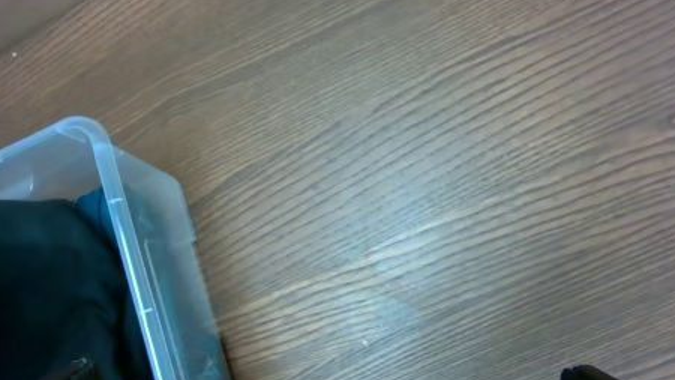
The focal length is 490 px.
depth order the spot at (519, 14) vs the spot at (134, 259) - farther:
the spot at (519, 14)
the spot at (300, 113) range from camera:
463 mm
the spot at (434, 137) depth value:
433 mm
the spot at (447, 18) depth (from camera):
446 mm
